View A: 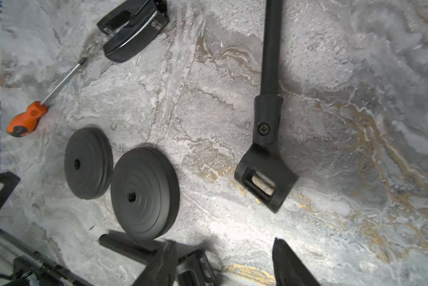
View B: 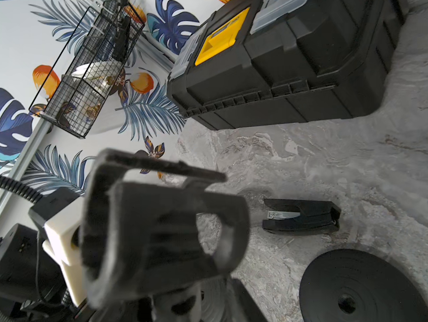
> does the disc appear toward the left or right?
right
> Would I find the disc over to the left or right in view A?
left
